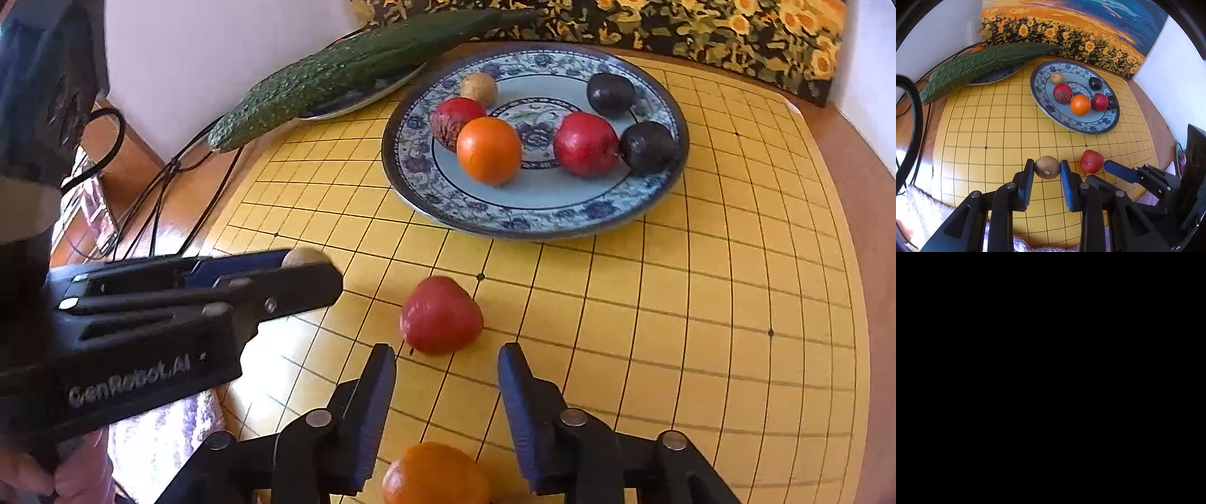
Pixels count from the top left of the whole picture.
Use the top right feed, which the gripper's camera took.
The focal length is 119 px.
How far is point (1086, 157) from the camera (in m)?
0.140
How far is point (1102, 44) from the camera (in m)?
0.228
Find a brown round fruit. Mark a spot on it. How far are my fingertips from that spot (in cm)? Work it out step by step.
Where the fingertips would meet: pixel (1045, 163), depth ≈ 13.1 cm
Brown round fruit: pixel (1047, 170), depth ≈ 10.8 cm
Ahead = object depth - fingertip depth = 10.8 - 13.1 = -2.3 cm
Right of the fingertips ≈ 0.1 cm
Down from the fingertips ≈ 0.1 cm
Distance = √(ahead² + right² + down²) = √((-2.3)² + 0.1² + 0.1²) = 2.3 cm
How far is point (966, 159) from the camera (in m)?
0.126
